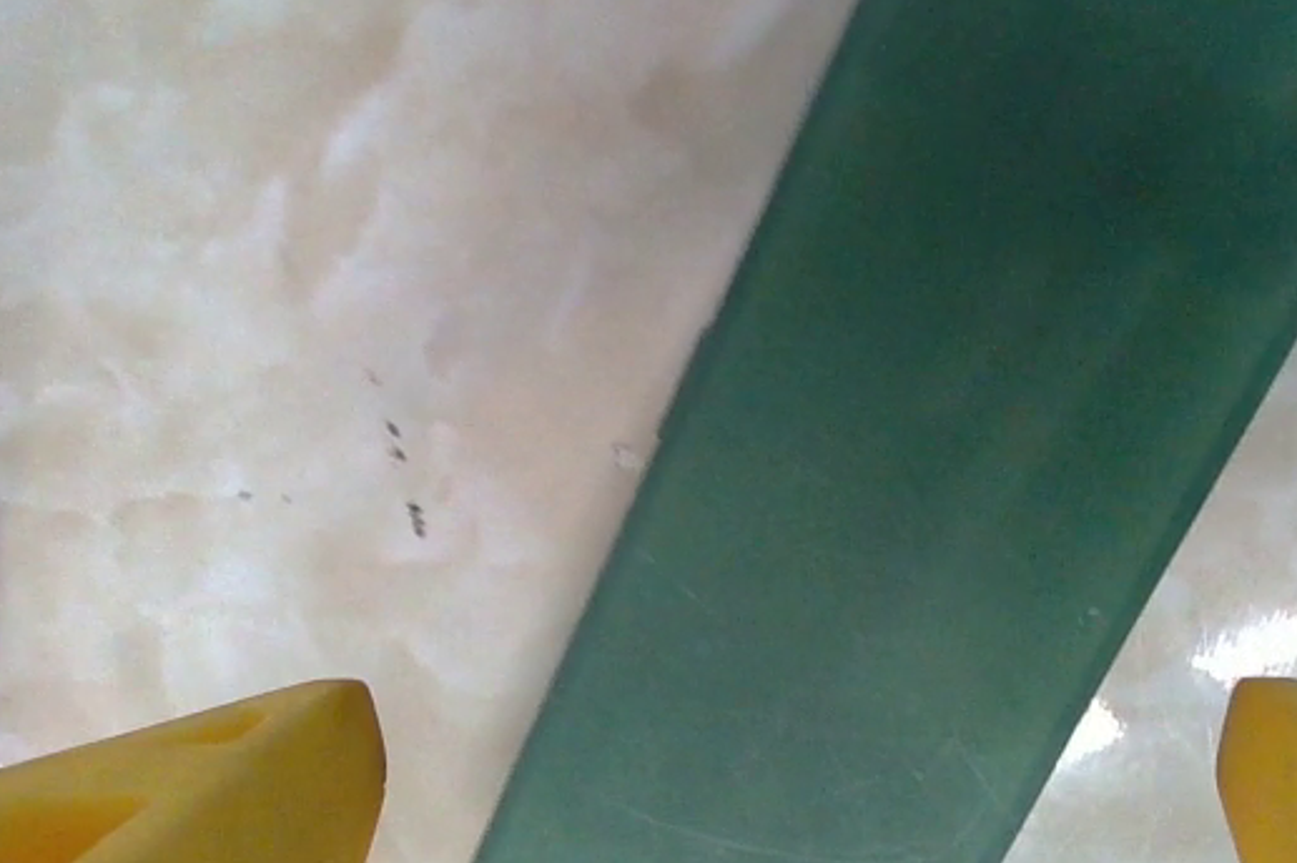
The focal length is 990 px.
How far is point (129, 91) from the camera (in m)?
0.170
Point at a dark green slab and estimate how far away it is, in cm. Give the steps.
Pixel: (1165, 13)
Endpoints: (724, 306), (1187, 520)
Size in the image = √((1187 - 724)² + (520 - 306)²) = 510 px
True size ≈ 7.8 cm
Distance = focal length × true size / size in the image = 990 × 7.8 / 510 = 15.1 cm
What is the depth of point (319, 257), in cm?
16.8
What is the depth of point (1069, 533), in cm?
15.3
